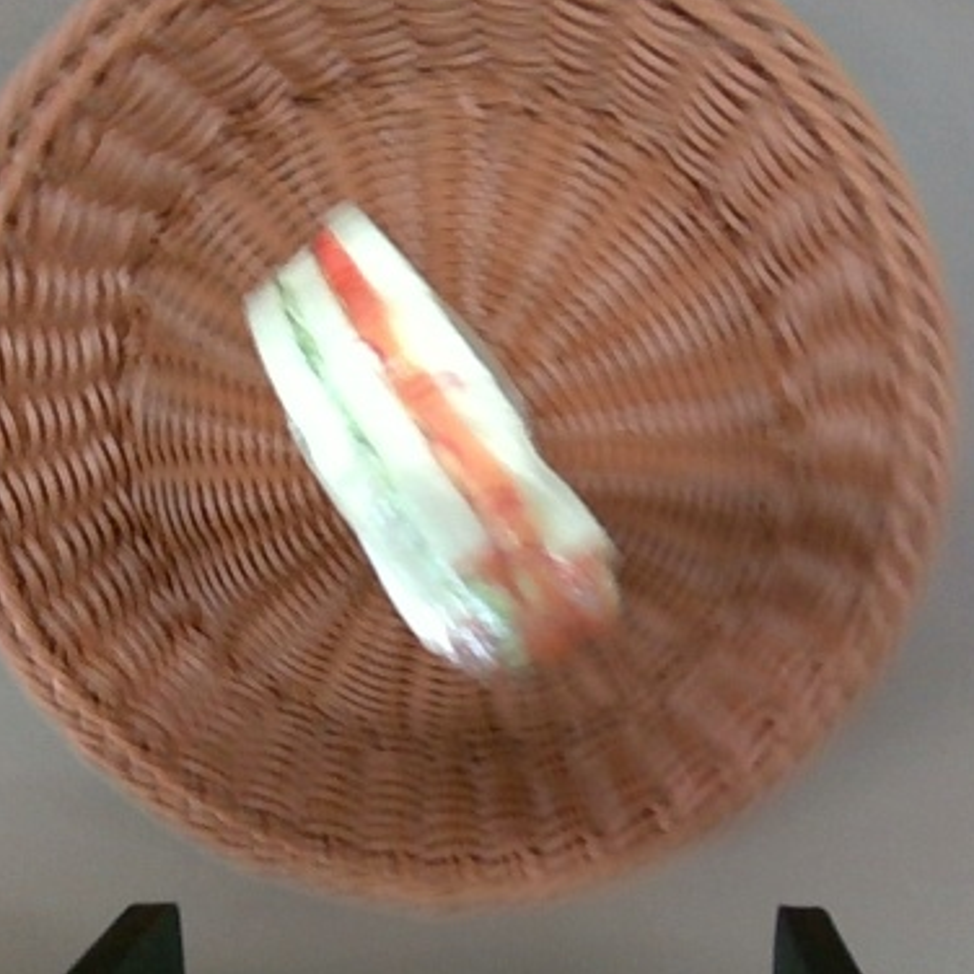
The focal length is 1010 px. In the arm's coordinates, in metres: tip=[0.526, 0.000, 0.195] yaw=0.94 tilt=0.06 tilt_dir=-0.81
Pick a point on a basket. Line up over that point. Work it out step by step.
Basket: at (620, 159)
Spot straight below the gripper: (529, 624)
Error right in the picture ≈ 0.030 m
Error up in the picture ≈ 0.151 m
Picture right, in the arm's axes = (cos(yaw), sin(yaw)) = (cos(0.94), sin(0.94)) = (0.590, 0.808)
Picture up, in the arm's axes = (-sin(yaw), cos(yaw)) = (-0.808, 0.590)
Move = error right × picture right + error up × picture up = 0.030 × (0.590, 0.808) + 0.151 × (-0.808, 0.590) = (-0.104, 0.113) m
Target = tip + move = (0.526, 0.000) + (-0.104, 0.113) = (0.422, 0.113) m
Distance to move = √((-0.104)² + 0.113²) = 0.154 m
Already lined up (within 0.02 m)? 0.154 ≥ 0.02, so no
